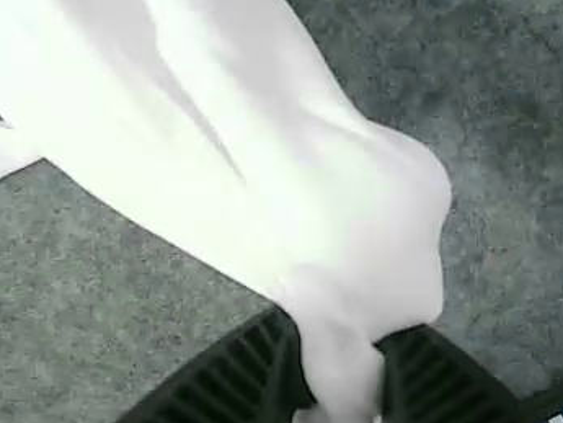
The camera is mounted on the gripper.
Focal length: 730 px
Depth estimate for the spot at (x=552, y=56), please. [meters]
0.194
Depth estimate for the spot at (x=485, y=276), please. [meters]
0.219
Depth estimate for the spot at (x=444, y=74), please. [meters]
0.198
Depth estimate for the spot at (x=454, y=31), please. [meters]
0.194
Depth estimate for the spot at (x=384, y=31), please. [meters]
0.195
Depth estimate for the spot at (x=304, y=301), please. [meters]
0.125
